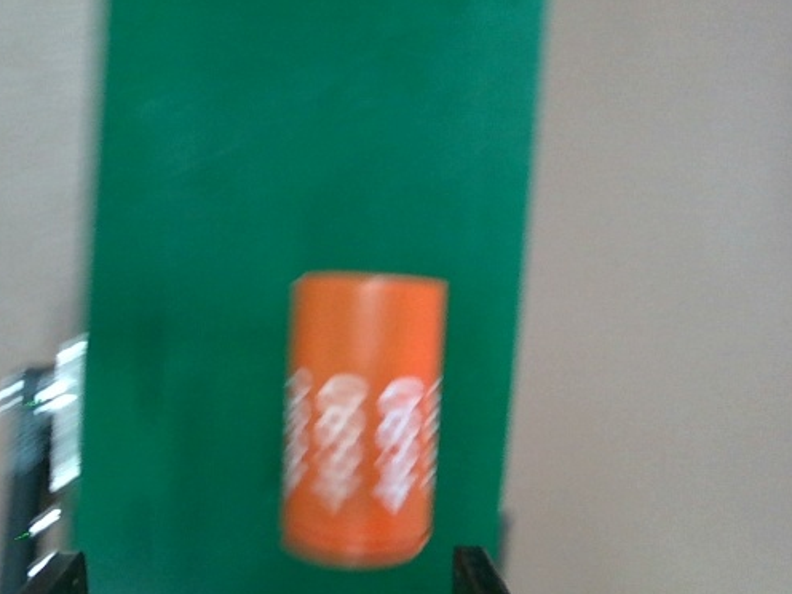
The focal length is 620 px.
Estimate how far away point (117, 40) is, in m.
0.193
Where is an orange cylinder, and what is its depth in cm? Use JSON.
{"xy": [366, 331], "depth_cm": 18.7}
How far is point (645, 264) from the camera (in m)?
0.311
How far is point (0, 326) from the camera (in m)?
0.255
